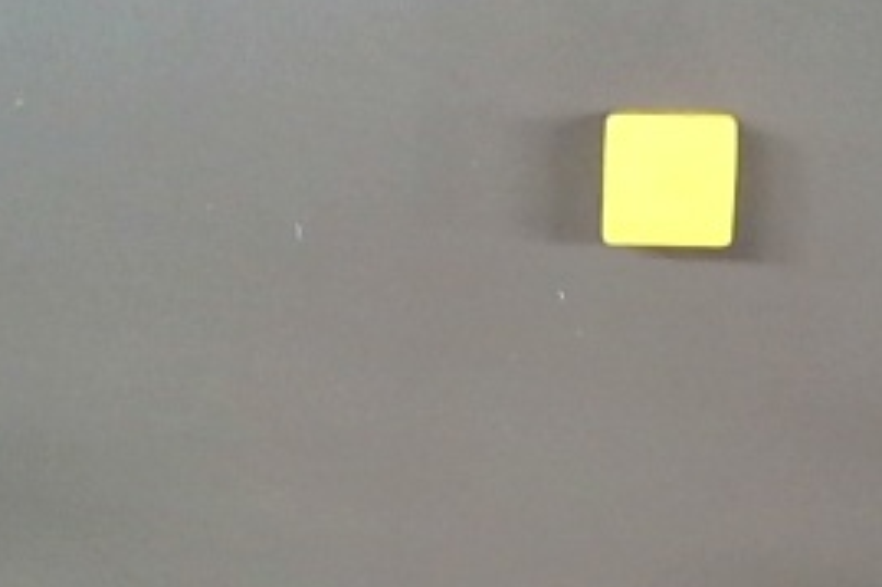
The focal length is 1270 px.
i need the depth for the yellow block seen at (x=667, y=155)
It's 475 mm away.
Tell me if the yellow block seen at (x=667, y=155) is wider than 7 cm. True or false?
False.
